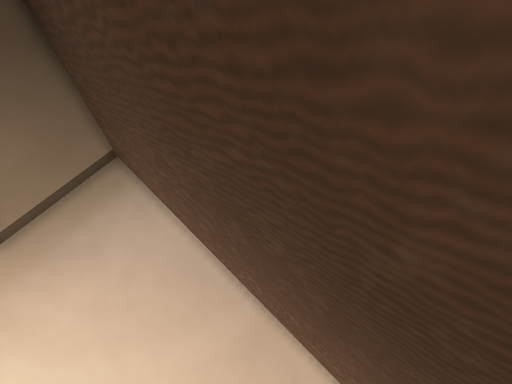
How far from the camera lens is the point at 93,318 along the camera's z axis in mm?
1033

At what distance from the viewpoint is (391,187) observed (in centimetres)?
17.5

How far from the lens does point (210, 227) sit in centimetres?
75.7

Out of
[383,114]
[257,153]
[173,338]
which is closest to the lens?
[383,114]

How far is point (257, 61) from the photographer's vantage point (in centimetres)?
18.2

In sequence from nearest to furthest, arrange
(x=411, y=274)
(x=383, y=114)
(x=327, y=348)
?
(x=383, y=114)
(x=411, y=274)
(x=327, y=348)

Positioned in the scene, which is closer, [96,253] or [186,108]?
[186,108]

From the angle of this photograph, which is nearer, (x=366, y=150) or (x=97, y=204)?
(x=366, y=150)

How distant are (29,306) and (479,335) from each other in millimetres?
1239

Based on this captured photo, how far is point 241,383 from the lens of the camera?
3.556ft

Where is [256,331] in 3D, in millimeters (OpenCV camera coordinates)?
(2, 529, 1139)

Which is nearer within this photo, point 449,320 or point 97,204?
point 449,320

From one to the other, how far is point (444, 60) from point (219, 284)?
113.7cm

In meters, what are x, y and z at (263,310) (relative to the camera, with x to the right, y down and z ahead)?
(0.029, 0.459, 1.163)

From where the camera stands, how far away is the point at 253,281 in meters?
0.888

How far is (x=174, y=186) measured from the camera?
28.09 inches

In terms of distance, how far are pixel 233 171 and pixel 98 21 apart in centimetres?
21.5

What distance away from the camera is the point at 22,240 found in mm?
1045

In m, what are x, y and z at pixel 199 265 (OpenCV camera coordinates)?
(-0.217, 0.282, 1.153)

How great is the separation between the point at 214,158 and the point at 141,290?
2.960ft

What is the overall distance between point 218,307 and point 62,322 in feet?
1.719

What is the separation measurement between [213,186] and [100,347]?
2.955 ft

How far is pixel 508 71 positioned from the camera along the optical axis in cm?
9.7
